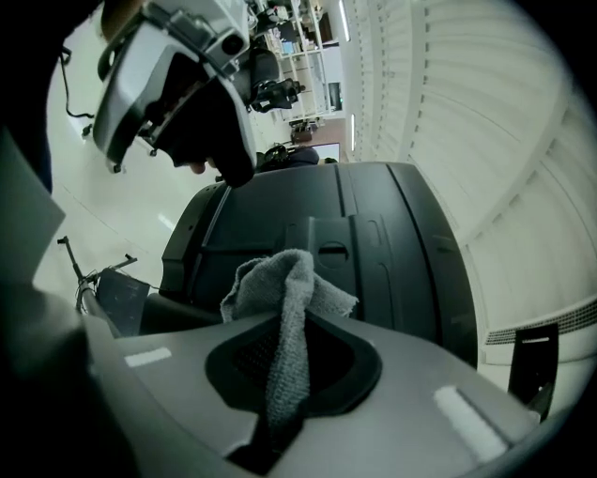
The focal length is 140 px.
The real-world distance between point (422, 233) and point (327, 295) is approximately 24.5 centimetres.
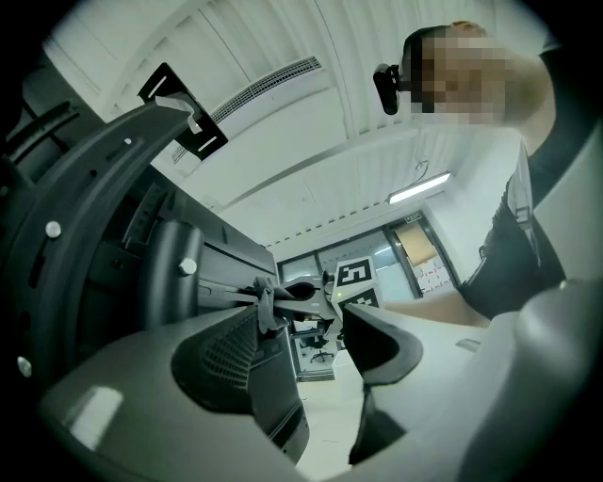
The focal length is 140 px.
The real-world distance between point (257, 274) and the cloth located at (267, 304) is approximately 21.4 centimetres.
